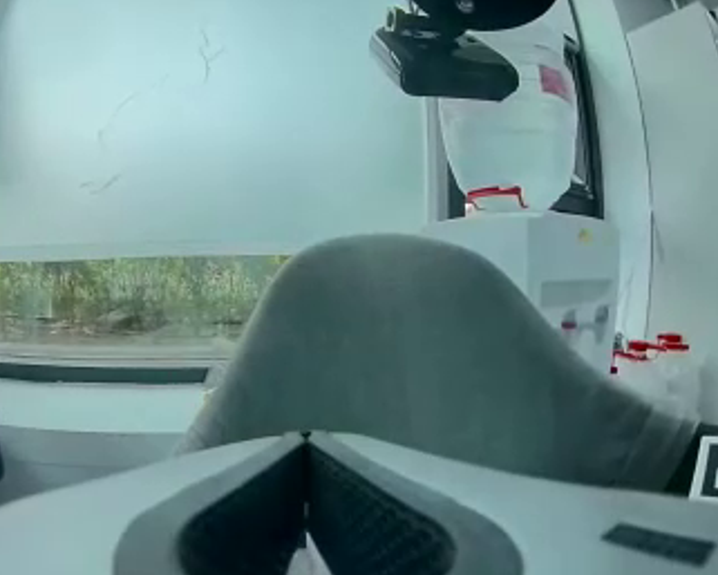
From the camera, the spot at 186,410 is more distant than the spot at 101,453 by 16.9 cm.
The distance from the camera to the spot at 32,341 comes out to 75.4 cm.
Relative to the camera, the spot at 584,285 sits at a depth of 53.1 cm.
The segment joining the spot at 419,142 and the spot at 584,285 has a length of 81.4 cm.
The estimated depth of the spot at 419,142 from the camera is 114.4 cm.
